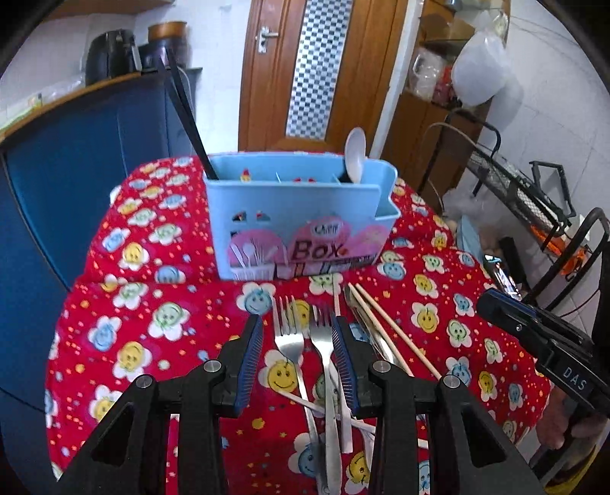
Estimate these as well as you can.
(1) Work out whether pixel (136, 251) or pixel (248, 438) is the more distant one.
Solution: I think pixel (136, 251).
(2) What is the distance between the camera and pixel (458, 140)? No need to be exact.
Solution: I'd estimate 392 millimeters.
(3) Give me the direct distance from pixel (136, 251) to pixel (497, 270). No need to be exact.
Solution: Somewhere around 628 millimeters.
(4) In this picture, how far from the camera is pixel (265, 286)? No need to be exact.
Solution: Maybe 230 millimeters.
(5) Distance between pixel (486, 253) and pixel (265, 286) please
No need to be exact.
Solution: 515 millimeters or so.
